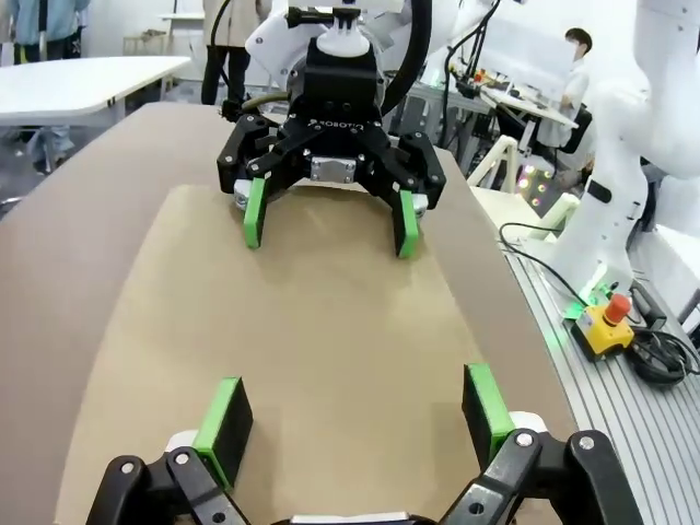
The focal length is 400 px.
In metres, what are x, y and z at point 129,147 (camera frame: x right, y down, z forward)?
(-0.322, -0.177, 0.499)

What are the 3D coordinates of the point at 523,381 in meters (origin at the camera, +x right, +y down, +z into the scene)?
(0.149, 0.097, 0.311)

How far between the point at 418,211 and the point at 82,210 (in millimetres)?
360

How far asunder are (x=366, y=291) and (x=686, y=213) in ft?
9.03

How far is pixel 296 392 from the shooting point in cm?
16.8

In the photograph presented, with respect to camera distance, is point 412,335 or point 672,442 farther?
point 672,442

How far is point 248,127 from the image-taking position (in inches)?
10.82

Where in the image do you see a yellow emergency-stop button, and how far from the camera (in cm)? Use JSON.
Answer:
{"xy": [609, 317], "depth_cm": 52.4}

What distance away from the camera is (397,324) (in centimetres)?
20.7

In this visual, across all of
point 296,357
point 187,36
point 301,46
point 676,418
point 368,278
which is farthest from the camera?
point 187,36

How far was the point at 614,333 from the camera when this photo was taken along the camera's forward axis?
0.52 m

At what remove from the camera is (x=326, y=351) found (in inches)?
7.37

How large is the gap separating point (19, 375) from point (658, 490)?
723 millimetres

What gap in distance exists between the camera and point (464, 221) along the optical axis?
20.05 inches

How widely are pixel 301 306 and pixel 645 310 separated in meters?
0.77

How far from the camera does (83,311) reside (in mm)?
268

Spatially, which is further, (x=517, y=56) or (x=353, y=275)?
(x=517, y=56)

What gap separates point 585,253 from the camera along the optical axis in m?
0.61
